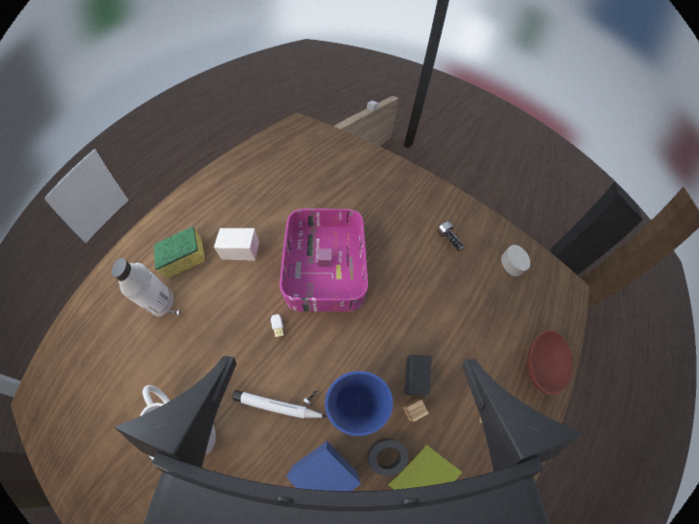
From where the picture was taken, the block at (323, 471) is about 21.8cm away.
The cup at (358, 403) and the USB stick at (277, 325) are 15.7cm apart.
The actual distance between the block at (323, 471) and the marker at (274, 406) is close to 10.8cm.
